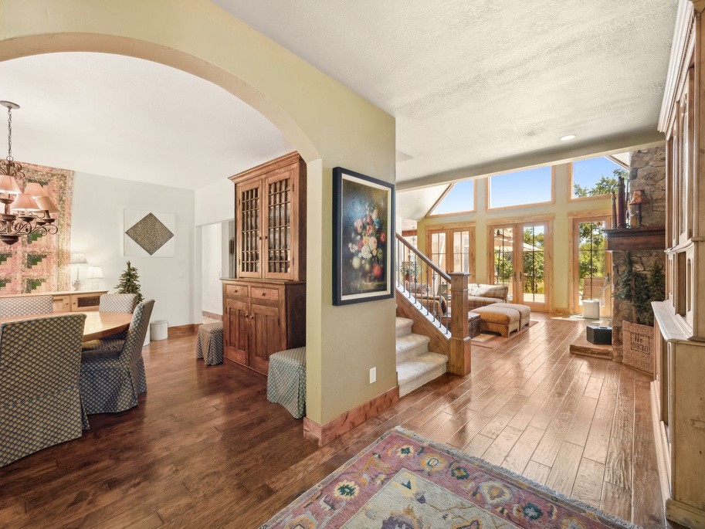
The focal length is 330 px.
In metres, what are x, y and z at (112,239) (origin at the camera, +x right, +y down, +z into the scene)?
(-3.85, -0.41, 5.15)

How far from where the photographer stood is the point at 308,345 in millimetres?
2433

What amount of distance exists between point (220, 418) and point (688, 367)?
3.04m

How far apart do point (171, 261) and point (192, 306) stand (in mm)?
940

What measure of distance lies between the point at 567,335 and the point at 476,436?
4.25m

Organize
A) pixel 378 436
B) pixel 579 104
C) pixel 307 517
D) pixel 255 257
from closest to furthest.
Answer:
pixel 307 517, pixel 378 436, pixel 579 104, pixel 255 257

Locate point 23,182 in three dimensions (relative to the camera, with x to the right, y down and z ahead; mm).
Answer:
(-4481, -1118, 4345)

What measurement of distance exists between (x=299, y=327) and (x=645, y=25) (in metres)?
3.37

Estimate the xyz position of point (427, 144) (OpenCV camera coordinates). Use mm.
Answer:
(857, -1382, 3776)

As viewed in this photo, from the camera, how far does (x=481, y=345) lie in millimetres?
5100

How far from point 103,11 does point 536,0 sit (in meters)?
2.05

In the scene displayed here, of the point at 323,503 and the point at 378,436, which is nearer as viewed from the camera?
the point at 323,503

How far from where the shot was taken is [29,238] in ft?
14.6

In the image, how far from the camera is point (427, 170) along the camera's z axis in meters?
4.85

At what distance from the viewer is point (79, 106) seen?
277 cm

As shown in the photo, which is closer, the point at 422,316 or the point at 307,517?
the point at 307,517

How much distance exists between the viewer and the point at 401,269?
5299 millimetres

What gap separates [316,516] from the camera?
166 cm

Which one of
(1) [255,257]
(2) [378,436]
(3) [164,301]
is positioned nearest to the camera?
(2) [378,436]

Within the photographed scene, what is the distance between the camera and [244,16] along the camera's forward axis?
1.80 meters

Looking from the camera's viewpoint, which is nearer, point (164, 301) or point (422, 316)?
point (422, 316)

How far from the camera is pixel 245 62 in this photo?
1.85m

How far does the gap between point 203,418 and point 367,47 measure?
3048 mm
